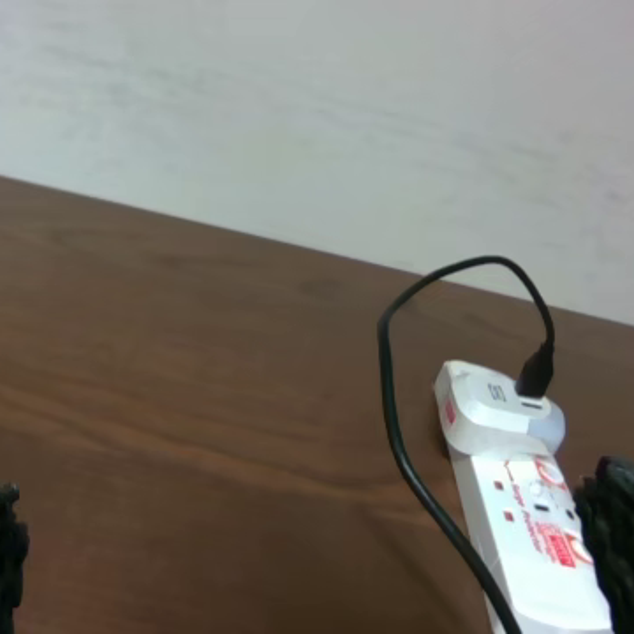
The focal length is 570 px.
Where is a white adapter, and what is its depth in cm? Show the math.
Position in the image: (504, 428)
Edge pixels: (463, 512), (568, 487)
Apparent span = sqrt((568 - 463)**2 + (512 - 487)**2) = 108 px
Real span ~ 6.5 cm
Distance = focal length * real span / apparent span = 570 * 6.5 / 108 = 34.3 cm
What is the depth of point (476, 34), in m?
0.510
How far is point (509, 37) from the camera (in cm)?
50.8
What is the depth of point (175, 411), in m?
0.360
